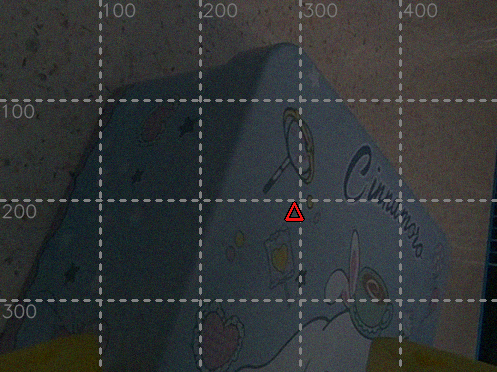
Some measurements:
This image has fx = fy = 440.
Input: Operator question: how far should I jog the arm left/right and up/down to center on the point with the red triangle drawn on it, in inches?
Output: 0.6 inches right, 0.6 inches up.
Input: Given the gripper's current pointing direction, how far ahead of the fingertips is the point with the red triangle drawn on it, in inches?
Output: About 1.4 inches.
